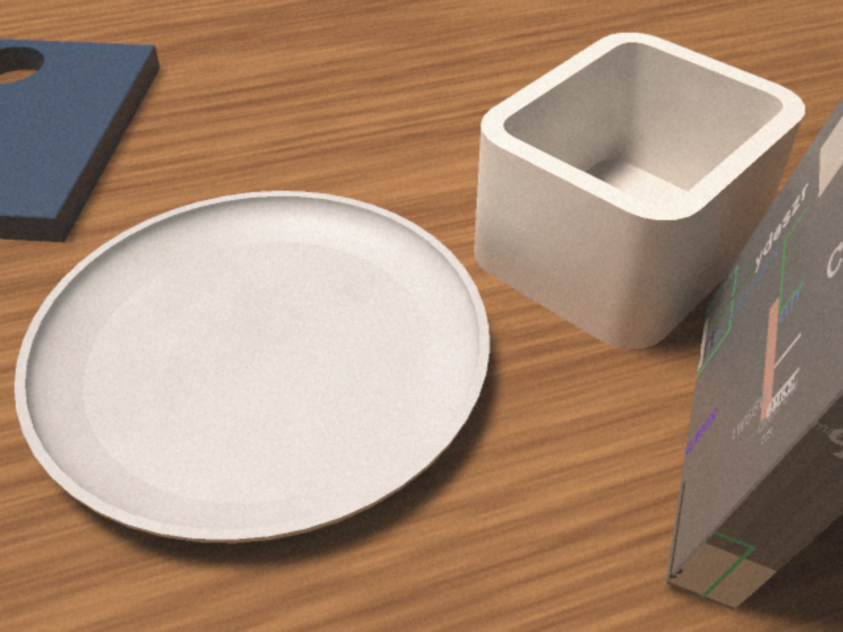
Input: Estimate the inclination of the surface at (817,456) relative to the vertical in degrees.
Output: 0°
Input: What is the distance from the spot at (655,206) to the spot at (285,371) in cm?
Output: 12.1 centimetres
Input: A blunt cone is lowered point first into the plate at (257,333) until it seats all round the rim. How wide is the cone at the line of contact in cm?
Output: 13.7 centimetres
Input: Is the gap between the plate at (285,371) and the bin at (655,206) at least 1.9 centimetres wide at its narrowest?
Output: No
